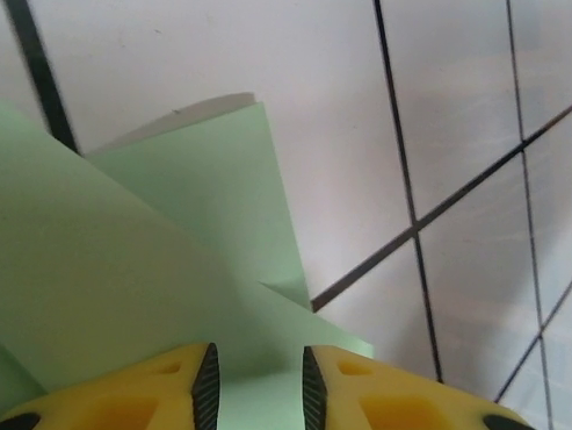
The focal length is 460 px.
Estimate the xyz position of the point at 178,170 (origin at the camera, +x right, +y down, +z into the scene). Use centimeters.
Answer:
(-2.1, -0.9, 8.9)

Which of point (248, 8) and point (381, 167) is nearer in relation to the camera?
point (248, 8)

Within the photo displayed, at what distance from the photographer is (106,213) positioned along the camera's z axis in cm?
7.8

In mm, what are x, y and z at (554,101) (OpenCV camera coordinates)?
(141, -60, 248)

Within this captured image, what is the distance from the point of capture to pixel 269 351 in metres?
0.108

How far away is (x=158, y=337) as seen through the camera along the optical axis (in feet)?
0.285

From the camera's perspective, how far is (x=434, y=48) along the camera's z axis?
15.9 cm

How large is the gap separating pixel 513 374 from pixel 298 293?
0.527ft

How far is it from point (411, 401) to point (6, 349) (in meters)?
0.063

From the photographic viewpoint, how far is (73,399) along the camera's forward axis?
67 millimetres

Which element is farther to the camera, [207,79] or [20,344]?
[207,79]

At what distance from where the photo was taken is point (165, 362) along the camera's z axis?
0.265 ft

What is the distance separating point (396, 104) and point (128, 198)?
0.310 feet

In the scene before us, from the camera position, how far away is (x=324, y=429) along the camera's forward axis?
0.242 ft

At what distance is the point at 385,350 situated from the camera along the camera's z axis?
0.147 m

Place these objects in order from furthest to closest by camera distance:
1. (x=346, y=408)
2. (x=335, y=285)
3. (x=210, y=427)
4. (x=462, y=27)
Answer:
(x=462, y=27), (x=335, y=285), (x=210, y=427), (x=346, y=408)

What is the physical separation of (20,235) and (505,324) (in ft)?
0.681

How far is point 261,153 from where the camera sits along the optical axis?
0.105 meters

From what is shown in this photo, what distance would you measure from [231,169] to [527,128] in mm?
180

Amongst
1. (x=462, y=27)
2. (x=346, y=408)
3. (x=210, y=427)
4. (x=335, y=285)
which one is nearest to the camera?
(x=346, y=408)

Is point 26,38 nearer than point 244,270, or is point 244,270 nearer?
point 26,38

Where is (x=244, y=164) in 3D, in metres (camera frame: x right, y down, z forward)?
(-0.009, -0.011, 0.101)
